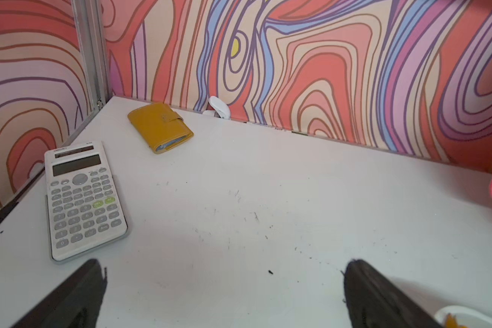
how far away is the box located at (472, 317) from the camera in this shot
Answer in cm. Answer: 30 centimetres
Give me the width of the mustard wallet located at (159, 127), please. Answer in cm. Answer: 8 centimetres
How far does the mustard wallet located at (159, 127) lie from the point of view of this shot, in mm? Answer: 455 millimetres
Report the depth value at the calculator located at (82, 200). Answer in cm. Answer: 33 centimetres
